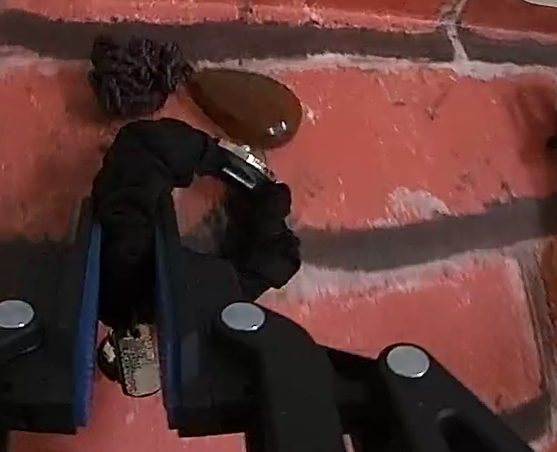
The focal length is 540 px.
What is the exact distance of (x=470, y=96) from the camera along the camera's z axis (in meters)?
0.22

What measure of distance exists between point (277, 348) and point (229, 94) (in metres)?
0.11

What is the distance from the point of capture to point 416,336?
0.561 ft

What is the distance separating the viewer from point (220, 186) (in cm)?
16.3

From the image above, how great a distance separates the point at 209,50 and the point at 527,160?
0.15 meters

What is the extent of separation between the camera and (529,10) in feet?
0.78

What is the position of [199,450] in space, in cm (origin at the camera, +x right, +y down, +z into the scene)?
(-1.7, 6.2, 13.6)

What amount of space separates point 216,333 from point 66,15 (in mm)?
137

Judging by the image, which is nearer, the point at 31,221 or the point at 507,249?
the point at 31,221

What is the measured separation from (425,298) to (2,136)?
14.5 centimetres

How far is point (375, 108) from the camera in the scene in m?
0.20

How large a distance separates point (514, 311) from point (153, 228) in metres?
0.15

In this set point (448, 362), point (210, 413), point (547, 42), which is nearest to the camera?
point (210, 413)

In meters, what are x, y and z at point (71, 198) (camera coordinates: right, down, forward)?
(-0.058, -0.007, 0.145)

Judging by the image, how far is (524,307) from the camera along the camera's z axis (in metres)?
0.19

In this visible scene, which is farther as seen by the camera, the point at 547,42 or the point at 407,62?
the point at 547,42

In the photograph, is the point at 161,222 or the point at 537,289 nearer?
the point at 161,222

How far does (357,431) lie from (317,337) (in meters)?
0.08

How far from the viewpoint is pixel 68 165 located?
0.483 ft

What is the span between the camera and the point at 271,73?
185 millimetres

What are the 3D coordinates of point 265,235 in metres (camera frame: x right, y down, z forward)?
(-0.003, 0.002, 0.138)

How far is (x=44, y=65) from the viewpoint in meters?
0.15

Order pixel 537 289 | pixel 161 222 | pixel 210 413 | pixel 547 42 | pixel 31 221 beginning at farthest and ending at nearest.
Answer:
pixel 547 42
pixel 537 289
pixel 31 221
pixel 161 222
pixel 210 413
